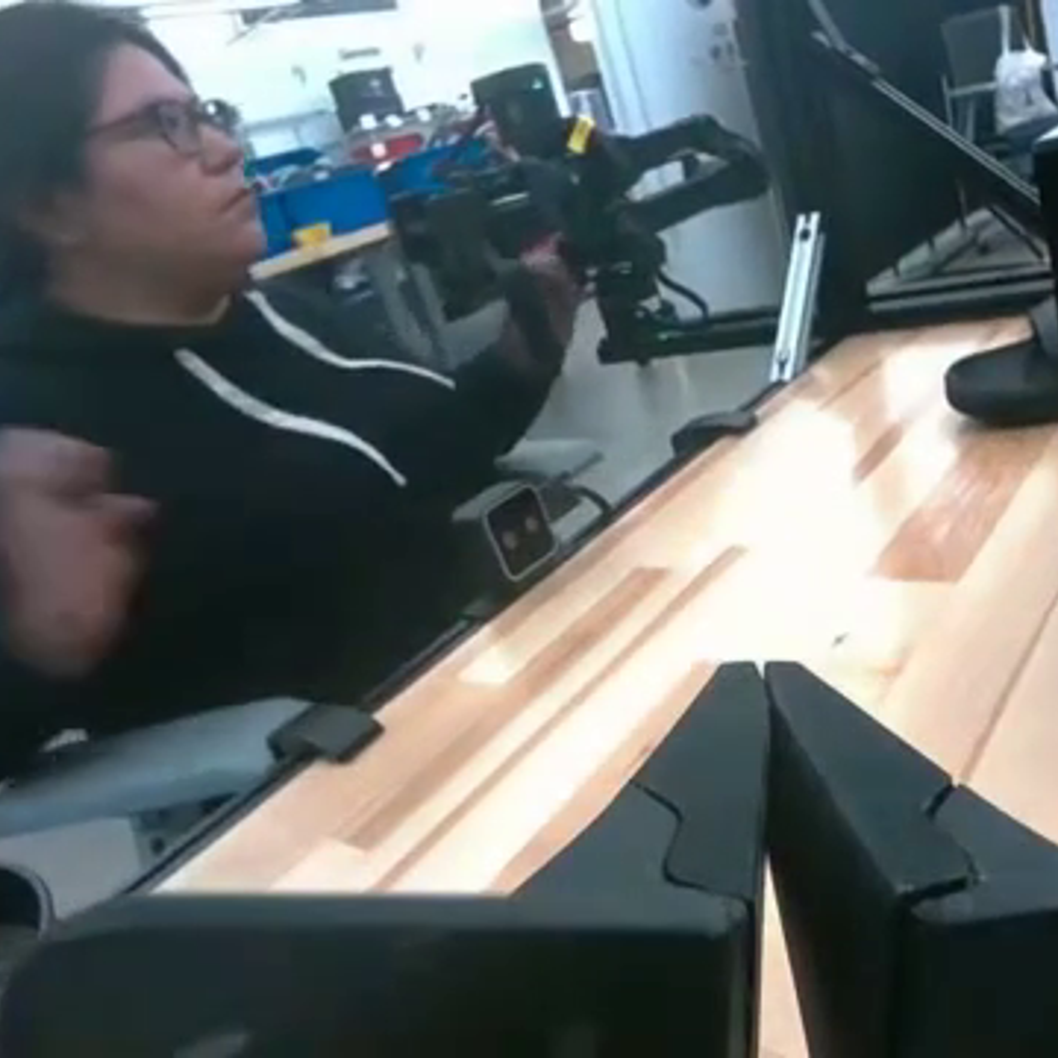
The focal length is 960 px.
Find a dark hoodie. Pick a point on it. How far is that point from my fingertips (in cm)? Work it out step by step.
Where the fingertips would meet: pixel (759, 699), depth ≈ 10.9 cm
Dark hoodie: pixel (304, 451), depth ≈ 54.6 cm
Forward = object depth - fingertip depth = 54.6 - 10.9 = 43.7 cm
Right of the fingertips ≈ -21.8 cm
Down from the fingertips ≈ -6.7 cm
Total distance = sqrt(forward^2 + right^2 + down^2) = sqrt(43.7^2 + (-21.8)^2 + (-6.7)^2) = 49.3 cm
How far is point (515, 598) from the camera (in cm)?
52.0
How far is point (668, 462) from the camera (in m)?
0.652
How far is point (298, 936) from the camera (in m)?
0.036
